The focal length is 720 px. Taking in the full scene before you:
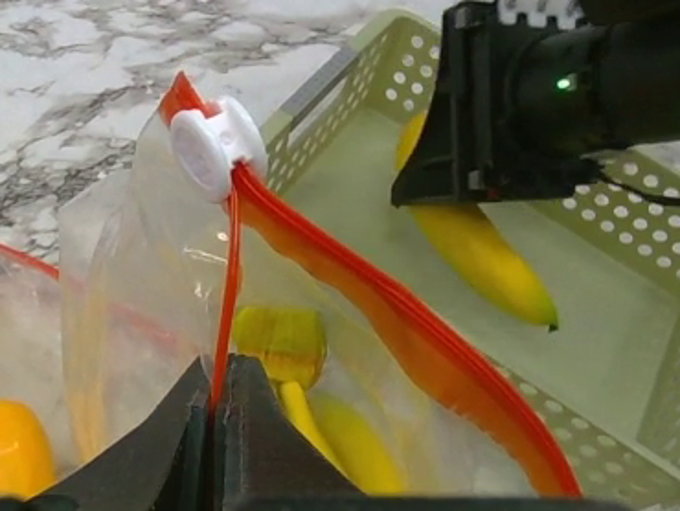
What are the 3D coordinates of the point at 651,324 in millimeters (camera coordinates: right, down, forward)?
(210, 47, 511)

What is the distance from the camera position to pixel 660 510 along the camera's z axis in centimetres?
43.3

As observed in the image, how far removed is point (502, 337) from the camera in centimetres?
46.7

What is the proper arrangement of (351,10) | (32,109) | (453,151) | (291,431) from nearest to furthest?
(291,431) < (453,151) < (32,109) < (351,10)

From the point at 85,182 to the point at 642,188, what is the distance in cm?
36.0

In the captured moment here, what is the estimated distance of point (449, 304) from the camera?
0.469m

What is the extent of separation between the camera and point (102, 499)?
0.073 m

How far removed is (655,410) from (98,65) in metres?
0.433

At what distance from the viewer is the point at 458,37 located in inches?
14.41

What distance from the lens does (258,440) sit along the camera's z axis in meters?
0.095

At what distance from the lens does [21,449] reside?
0.923 feet

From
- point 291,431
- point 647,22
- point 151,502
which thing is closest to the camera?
point 151,502

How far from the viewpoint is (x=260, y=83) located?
540 mm

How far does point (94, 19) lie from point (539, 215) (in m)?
0.359

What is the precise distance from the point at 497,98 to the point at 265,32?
0.905ft

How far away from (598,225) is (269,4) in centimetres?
31.0

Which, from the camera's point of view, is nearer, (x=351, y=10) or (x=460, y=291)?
(x=460, y=291)

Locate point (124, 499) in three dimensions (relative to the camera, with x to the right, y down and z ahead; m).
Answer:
(-0.023, 0.026, 0.073)

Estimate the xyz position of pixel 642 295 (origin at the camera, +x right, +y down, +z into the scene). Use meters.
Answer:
(0.208, 0.028, 0.523)

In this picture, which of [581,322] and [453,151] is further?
[581,322]

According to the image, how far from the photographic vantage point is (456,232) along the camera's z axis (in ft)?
1.406

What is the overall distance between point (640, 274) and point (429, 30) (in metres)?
0.227
